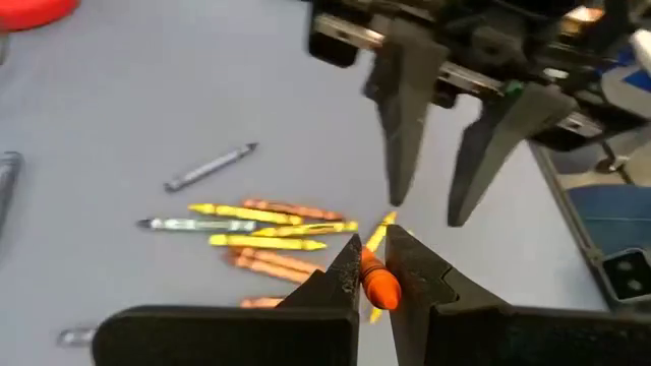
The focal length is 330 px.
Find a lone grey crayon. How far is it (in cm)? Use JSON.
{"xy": [212, 165], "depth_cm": 29.4}
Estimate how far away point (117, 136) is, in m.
0.293
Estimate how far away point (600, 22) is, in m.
0.596
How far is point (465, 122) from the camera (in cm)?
42.8
